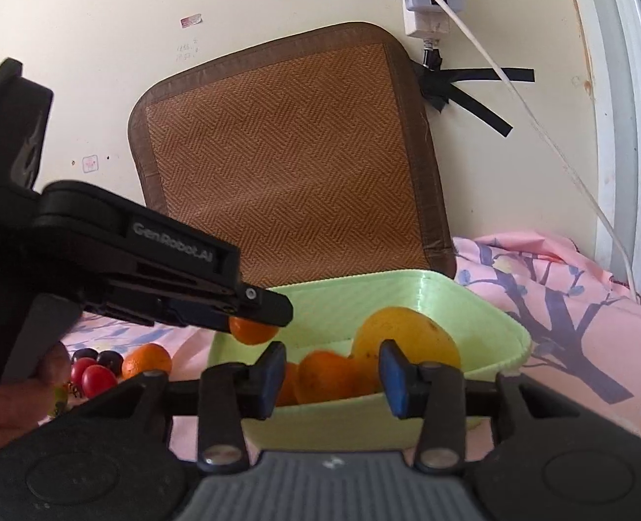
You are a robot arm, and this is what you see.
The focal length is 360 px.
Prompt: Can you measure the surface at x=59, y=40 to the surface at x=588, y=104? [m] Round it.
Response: 0.84 metres

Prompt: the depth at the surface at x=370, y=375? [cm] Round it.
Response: 18 centimetres

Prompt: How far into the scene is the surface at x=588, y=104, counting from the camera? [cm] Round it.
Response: 39 centimetres

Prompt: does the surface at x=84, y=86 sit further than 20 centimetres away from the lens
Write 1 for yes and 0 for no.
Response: 1

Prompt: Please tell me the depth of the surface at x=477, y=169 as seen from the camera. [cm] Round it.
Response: 43 centimetres

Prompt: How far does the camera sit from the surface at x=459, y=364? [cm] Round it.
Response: 18 centimetres

